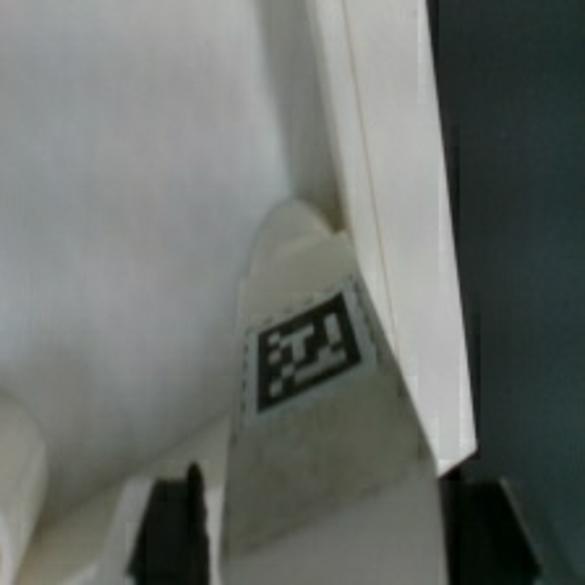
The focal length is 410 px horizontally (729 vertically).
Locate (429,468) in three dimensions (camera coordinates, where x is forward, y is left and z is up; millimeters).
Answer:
(61, -20, -15)

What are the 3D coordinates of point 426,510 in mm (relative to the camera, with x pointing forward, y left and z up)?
(62, -20, -19)

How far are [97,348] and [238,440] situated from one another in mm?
96

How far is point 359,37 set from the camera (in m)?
0.113

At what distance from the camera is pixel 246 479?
2.74 inches

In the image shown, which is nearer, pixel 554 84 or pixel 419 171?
pixel 419 171

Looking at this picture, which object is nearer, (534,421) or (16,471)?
(16,471)

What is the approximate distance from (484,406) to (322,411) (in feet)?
0.405

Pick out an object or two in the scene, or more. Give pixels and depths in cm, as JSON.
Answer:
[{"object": "leg", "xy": [319, 393], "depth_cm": 7.8}]

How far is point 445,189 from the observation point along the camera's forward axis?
12.4cm

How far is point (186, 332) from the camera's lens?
15.2cm

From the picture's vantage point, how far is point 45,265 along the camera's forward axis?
143mm

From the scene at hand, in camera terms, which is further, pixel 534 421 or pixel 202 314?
pixel 534 421

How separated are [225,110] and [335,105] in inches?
1.65

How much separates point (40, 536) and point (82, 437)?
0.088 ft

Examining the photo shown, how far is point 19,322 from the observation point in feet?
0.478

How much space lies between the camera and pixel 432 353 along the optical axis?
0.439 ft

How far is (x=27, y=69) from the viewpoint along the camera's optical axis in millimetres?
131
